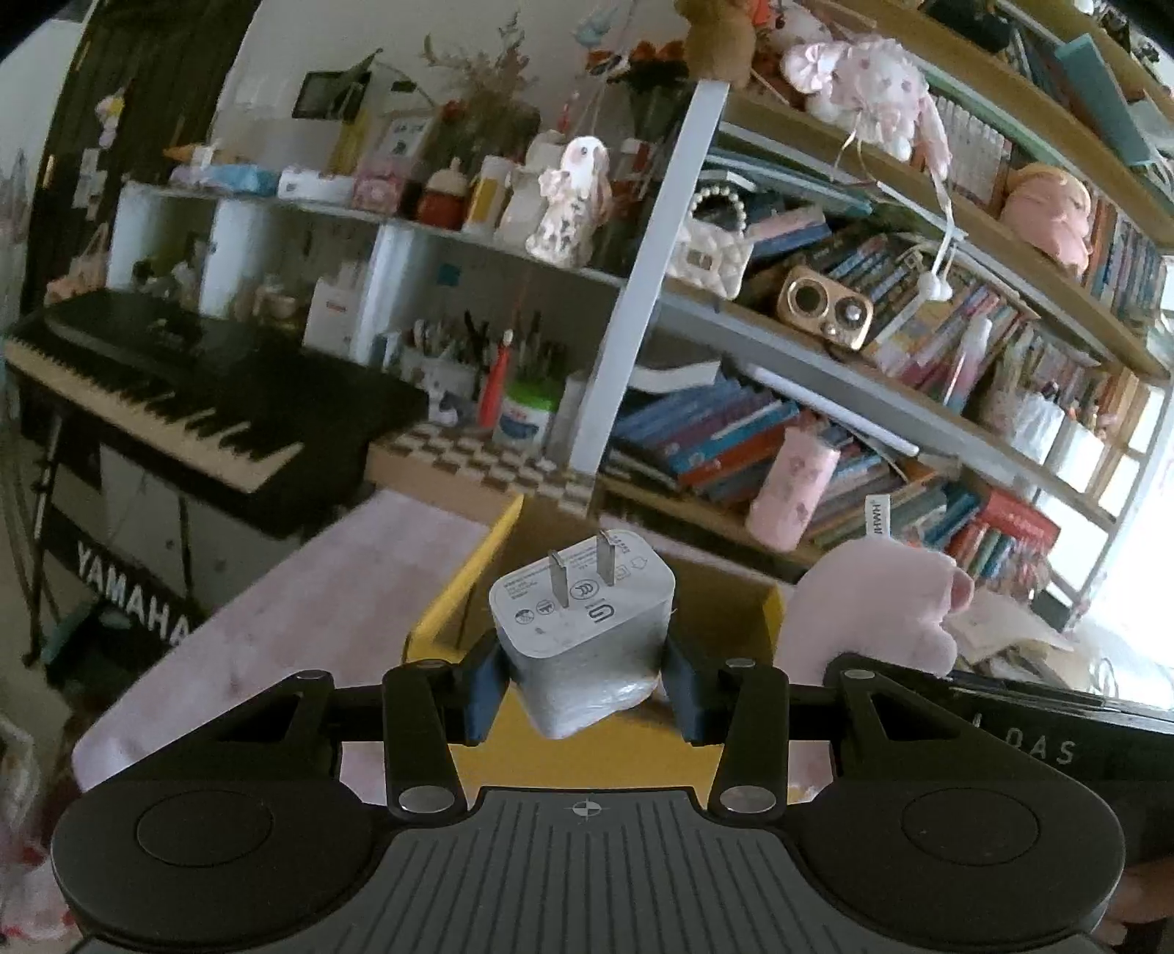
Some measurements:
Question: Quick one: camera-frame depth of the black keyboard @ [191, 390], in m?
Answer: 0.610 meters

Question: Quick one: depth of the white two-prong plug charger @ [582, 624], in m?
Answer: 0.119 meters

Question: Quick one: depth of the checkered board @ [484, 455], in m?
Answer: 0.683 meters

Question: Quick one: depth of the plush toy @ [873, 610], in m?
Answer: 0.175 meters

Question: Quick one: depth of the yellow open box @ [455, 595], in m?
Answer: 0.308 meters

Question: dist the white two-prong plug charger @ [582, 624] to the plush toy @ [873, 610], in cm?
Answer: 11.7 centimeters

